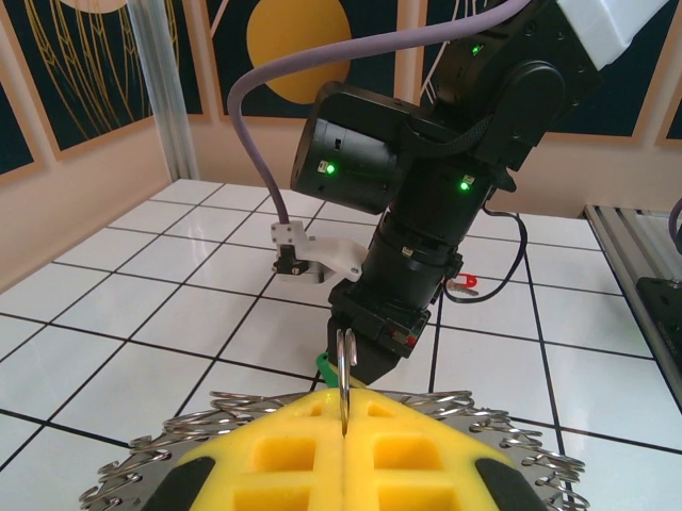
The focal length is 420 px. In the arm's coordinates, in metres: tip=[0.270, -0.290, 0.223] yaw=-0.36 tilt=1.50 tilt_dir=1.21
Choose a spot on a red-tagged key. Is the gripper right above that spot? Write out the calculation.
Red-tagged key: pixel (466, 283)
Going straight down, the gripper lands: below the image
Gap right in the image ≈ 0.140 m
Gap up in the image ≈ 0.344 m
Image right, in the arm's axes = (cos(yaw), sin(yaw)) = (cos(-0.36), sin(-0.36)) = (0.936, -0.352)
Image up, in the arm's axes = (-sin(yaw), cos(yaw)) = (0.352, 0.936)
Move = gap right × image right + gap up × image up = 0.140 × (0.936, -0.352) + 0.344 × (0.352, 0.936) = (0.252, 0.273) m
Goal = tip + move = (0.270, -0.290) + (0.252, 0.273) = (0.522, -0.017) m
Distance to move = √(0.252² + 0.273²) = 0.372 m
Lined up (within 0.02 m)? 0.372 ≥ 0.02, so no
